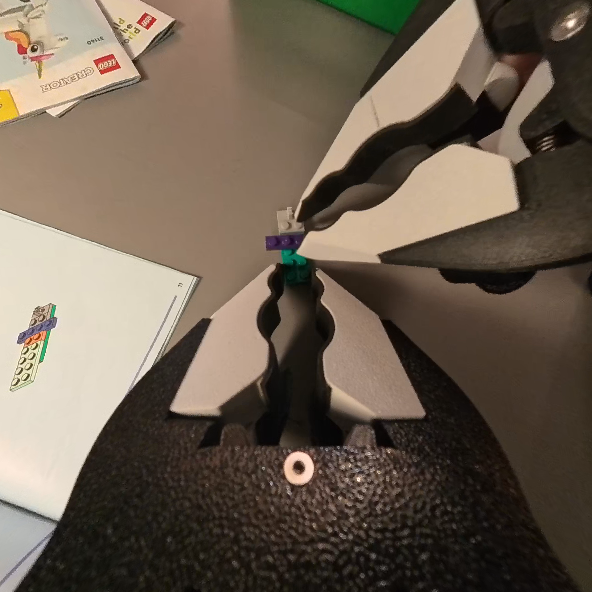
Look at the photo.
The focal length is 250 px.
[request] How far is the point at (37, 391) from where the picture was taken?
[A] 2.2 in [B] 4.9 in
[reply] B
[request] How far is the point at (275, 398) from where the picture was taken?
[A] 5.3 in [B] 3.2 in
[reply] A
[request] How far is the point at (229, 577) from where the picture was taken?
[A] 0.7 in [B] 1.5 in
[reply] B
